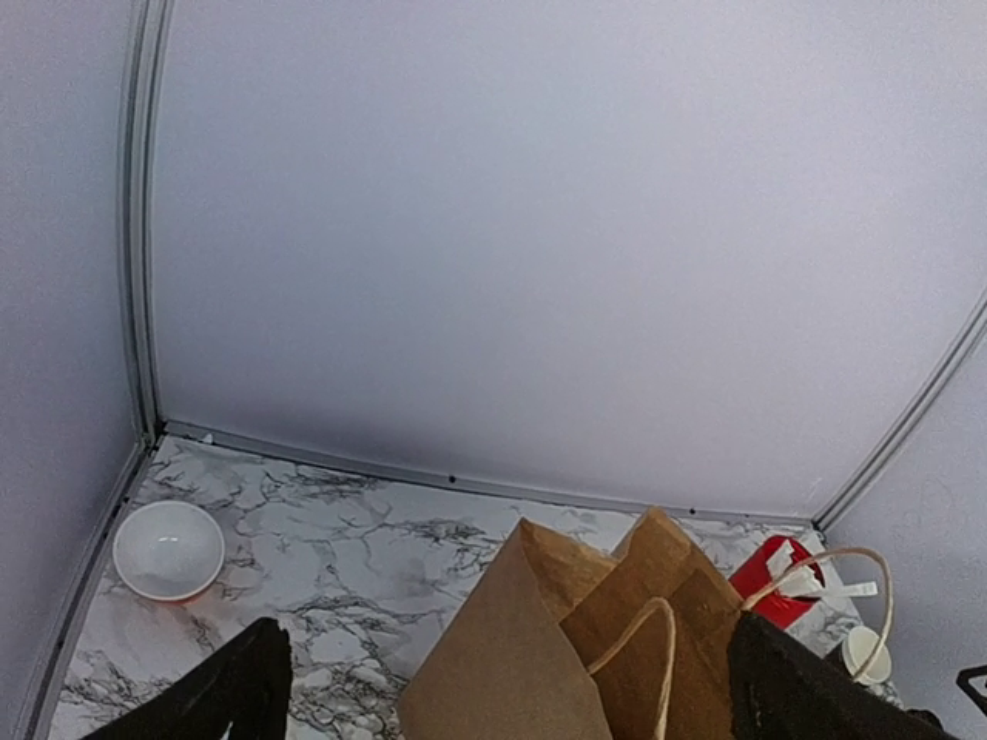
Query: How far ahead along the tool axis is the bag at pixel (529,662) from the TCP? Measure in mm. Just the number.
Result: 95
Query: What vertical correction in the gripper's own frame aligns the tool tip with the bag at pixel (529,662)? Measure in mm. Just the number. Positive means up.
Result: -143
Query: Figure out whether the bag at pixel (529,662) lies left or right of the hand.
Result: right
